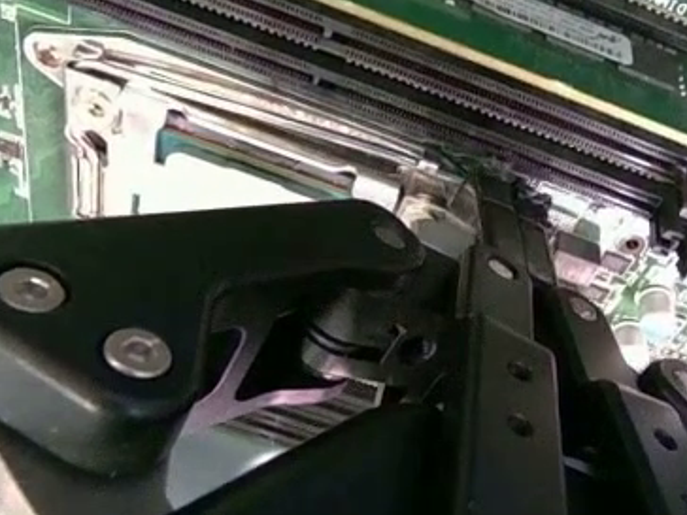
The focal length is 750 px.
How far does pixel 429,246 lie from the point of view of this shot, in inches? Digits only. 5.0
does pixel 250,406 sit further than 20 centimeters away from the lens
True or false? False.
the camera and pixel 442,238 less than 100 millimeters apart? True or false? False.
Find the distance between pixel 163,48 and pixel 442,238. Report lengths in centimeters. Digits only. 6.5
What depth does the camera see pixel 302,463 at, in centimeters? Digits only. 7.5
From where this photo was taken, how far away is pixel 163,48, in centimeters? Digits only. 14.8
